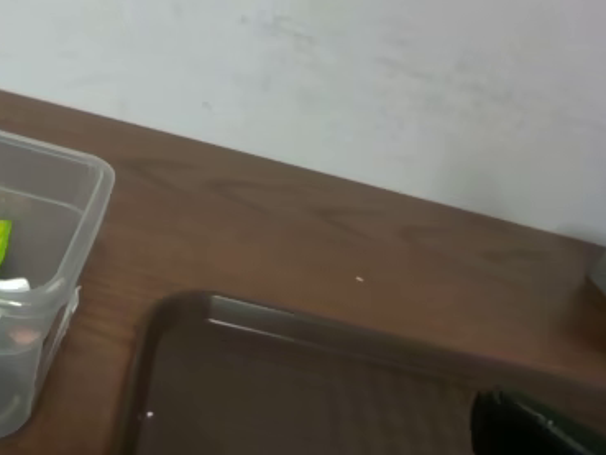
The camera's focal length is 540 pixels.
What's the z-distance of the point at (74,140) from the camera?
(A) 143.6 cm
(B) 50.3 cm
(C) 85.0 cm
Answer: B
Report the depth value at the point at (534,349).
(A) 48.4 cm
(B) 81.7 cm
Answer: A
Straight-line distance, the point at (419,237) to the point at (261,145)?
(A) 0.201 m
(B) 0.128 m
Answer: A
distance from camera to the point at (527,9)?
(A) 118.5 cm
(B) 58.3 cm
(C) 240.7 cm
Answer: B
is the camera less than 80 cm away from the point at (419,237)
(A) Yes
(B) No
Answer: A
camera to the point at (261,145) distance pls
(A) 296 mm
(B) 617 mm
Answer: B
